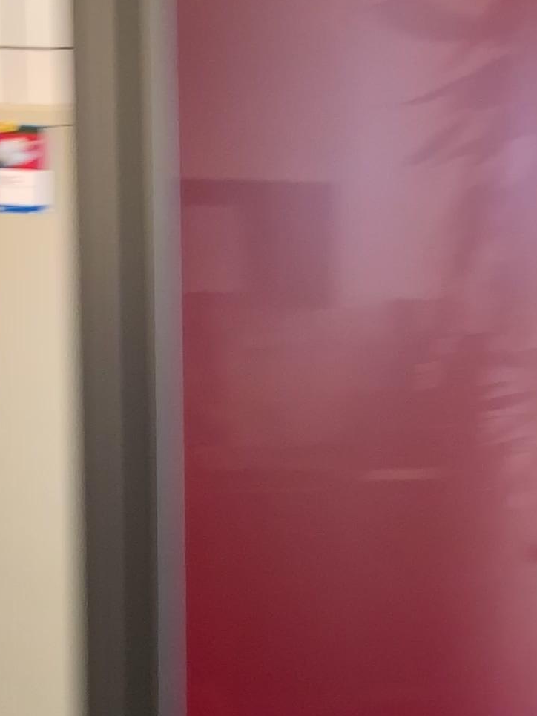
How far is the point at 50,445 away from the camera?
298 cm

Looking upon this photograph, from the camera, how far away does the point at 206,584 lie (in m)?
1.48

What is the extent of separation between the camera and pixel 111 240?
1.26 m

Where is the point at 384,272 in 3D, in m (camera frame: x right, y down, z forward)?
(0.15, -0.11, 1.58)

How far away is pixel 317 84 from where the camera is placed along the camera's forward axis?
153 centimetres

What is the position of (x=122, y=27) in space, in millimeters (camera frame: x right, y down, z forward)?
(-150, -341, 1263)

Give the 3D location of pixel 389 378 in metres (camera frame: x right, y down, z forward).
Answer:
(0.16, 0.03, 1.59)

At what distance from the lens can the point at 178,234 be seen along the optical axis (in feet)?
4.71

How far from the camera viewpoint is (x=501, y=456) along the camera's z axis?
5.55 feet

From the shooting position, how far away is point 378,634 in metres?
1.60

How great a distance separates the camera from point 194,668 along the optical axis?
4.84ft

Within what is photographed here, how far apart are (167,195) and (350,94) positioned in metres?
0.37

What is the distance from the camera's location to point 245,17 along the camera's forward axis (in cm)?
147

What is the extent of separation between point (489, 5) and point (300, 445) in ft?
2.17
